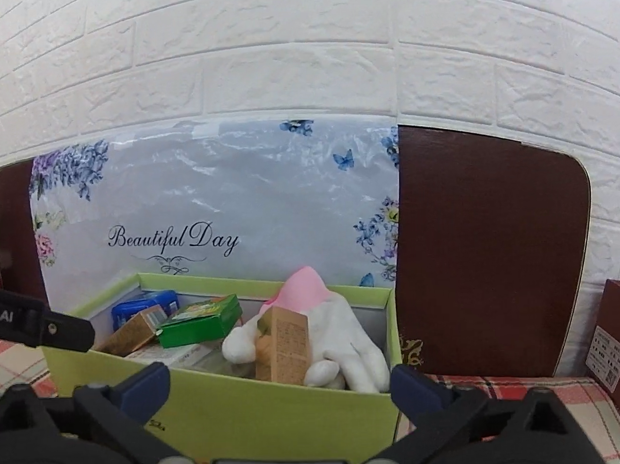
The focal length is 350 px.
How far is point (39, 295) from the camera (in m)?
0.465
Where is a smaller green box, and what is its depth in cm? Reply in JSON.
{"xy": [208, 320], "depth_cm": 27.1}
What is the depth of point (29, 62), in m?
0.377
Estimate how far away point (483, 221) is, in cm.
28.2
